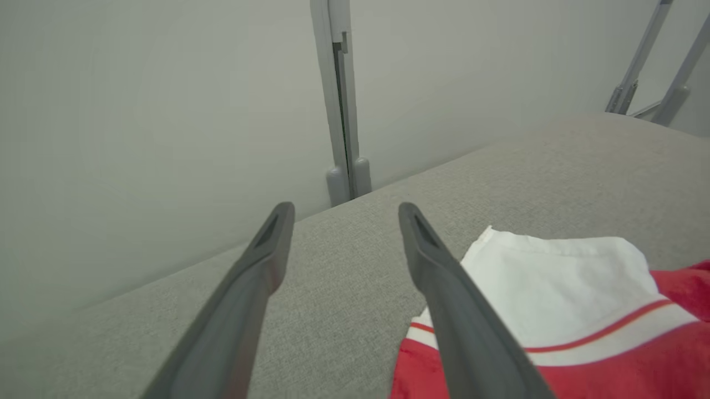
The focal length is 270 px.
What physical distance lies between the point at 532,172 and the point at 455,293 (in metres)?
0.332

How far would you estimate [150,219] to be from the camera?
480 millimetres

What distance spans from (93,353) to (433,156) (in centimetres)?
69.5

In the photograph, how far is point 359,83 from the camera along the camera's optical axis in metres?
0.515

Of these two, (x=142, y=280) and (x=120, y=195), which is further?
(x=142, y=280)

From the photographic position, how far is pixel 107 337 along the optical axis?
21.9 cm

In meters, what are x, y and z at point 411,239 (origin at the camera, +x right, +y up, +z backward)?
(0.018, -0.015, -0.087)

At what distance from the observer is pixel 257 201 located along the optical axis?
1.825 ft

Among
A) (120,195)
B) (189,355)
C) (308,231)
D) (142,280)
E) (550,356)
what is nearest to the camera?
(189,355)

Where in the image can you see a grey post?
[339, 100]

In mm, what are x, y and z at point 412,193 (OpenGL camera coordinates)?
(70, -1, -327)

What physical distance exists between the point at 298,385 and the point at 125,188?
0.449 meters

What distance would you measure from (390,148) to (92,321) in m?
0.563

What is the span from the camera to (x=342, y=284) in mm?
231

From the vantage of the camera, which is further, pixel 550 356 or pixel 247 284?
pixel 550 356

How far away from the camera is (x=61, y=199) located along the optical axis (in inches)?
15.76

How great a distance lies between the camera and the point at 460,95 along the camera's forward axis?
633mm

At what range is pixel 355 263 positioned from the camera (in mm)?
248
